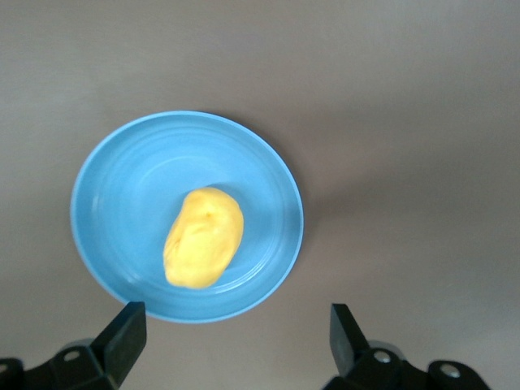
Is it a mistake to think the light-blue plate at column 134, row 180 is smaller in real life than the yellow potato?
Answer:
yes
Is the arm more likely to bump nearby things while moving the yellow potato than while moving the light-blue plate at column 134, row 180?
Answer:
no
